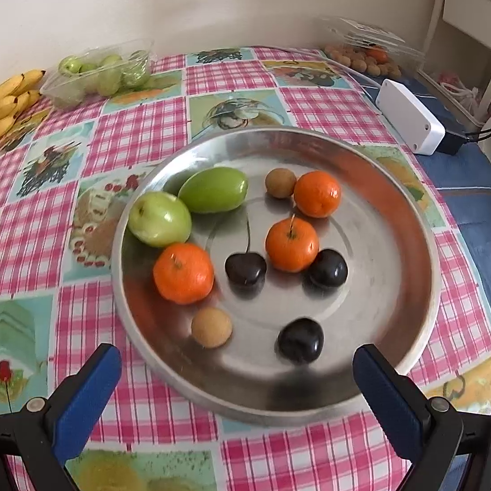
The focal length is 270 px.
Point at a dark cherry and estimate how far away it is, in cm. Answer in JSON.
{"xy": [299, 342], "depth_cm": 15.5}
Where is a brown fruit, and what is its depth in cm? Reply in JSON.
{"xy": [280, 181], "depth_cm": 21.0}
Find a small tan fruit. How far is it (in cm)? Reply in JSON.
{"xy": [210, 324], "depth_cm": 16.2}
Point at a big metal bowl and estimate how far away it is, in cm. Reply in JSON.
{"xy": [387, 302], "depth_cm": 18.0}
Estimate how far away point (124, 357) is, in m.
0.173
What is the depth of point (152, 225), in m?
0.166
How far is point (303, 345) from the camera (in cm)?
15.3
